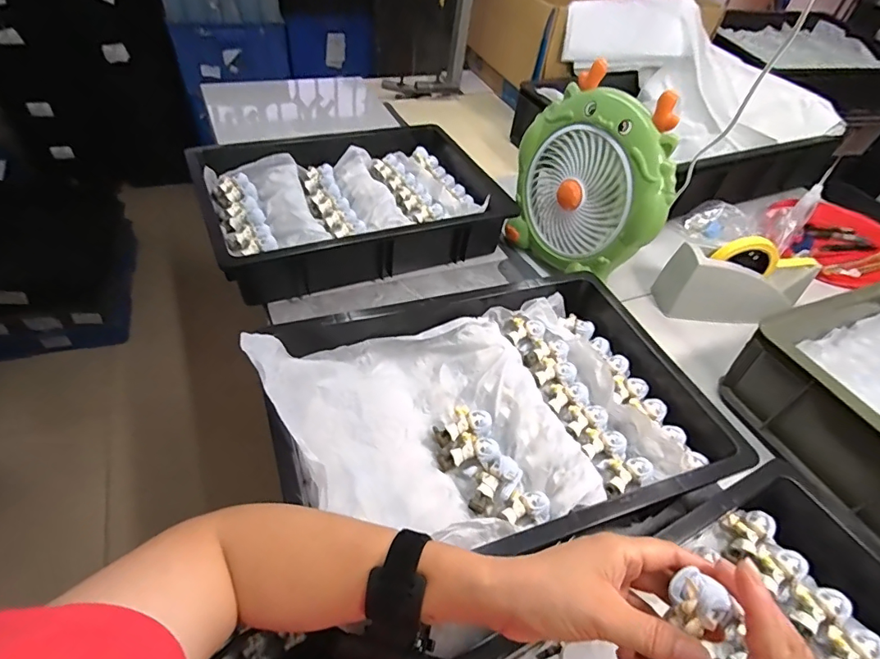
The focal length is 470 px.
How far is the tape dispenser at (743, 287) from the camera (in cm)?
69.9
